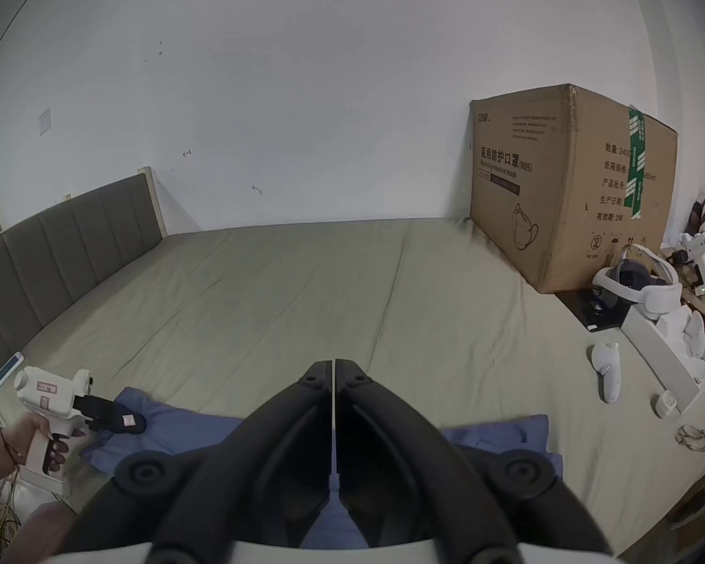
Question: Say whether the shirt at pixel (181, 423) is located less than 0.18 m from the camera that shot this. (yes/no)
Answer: no

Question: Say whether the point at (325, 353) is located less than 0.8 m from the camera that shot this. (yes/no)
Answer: yes

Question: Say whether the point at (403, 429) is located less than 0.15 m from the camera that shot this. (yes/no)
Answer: yes

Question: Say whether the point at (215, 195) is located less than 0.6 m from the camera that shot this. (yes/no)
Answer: no

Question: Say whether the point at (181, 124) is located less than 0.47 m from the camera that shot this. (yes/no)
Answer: no

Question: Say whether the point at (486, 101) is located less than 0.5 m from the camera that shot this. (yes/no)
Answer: no

